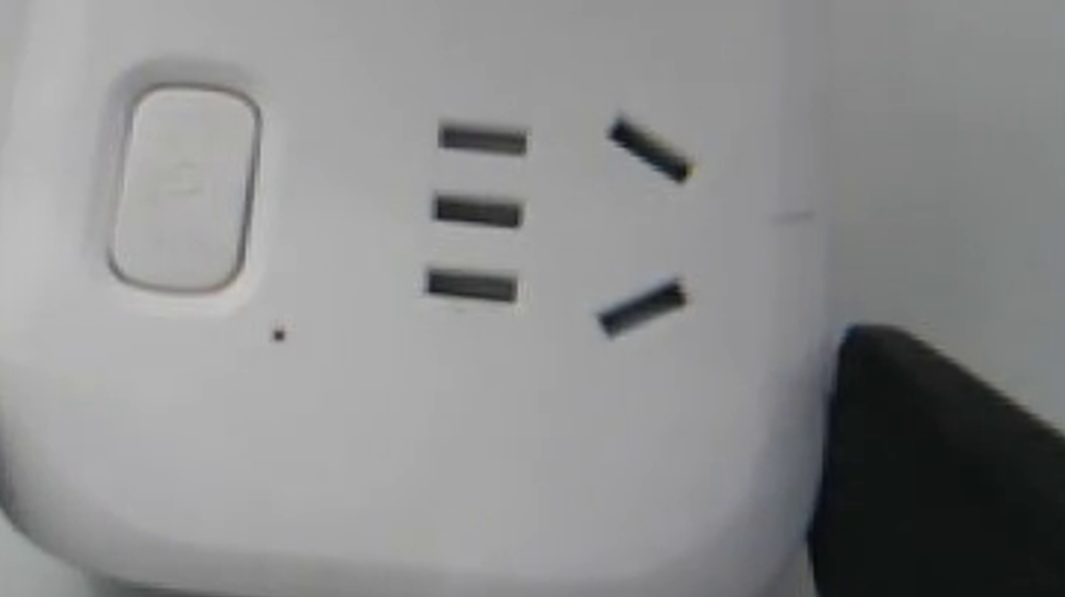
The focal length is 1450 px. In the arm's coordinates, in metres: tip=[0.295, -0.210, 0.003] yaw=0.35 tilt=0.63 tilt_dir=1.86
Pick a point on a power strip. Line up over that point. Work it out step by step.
Power strip: pixel (421, 60)
Going straight down, the gripper lands at: (405, 499)
Gap right in the image ≈ 0.000 m
Gap up in the image ≈ 0.033 m
Image right, in the arm's axes = (cos(yaw), sin(yaw)) = (cos(0.35), sin(0.35)) = (0.939, 0.343)
Image up, in the arm's axes = (-sin(yaw), cos(yaw)) = (-0.343, 0.939)
Move = gap right · image right + gap up · image up = 0.000 · (0.939, 0.343) + 0.033 · (-0.343, 0.939) = (-0.011, 0.031) m
New position = tip + move = (0.295, -0.210) + (-0.011, 0.031) = (0.284, -0.179) m
Length of the move = √((-0.011)² + 0.031²) = 0.033 m
Lined up before the move (within 0.02 m)? 0.033 ≥ 0.02, so no
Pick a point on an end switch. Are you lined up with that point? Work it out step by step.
End switch: pixel (184, 184)
Going straight down, the gripper lands at: (405, 499)
Gap right in the image ≈ -0.017 m
Gap up in the image ≈ 0.022 m
Image right, in the arm's axes = (cos(yaw), sin(yaw)) = (cos(0.35), sin(0.35)) = (0.939, 0.343)
Image up, in the arm's axes = (-sin(yaw), cos(yaw)) = (-0.343, 0.939)
Move = gap right · image right + gap up · image up = -0.017 · (0.939, 0.343) + 0.022 · (-0.343, 0.939) = (-0.024, 0.015) m
New position = tip + move = (0.295, -0.210) + (-0.024, 0.015) = (0.271, -0.195) m
Length of the move = √((-0.024)² + 0.015²) = 0.028 m
Lined up (within 0.02 m)? 0.028 ≥ 0.02, so no
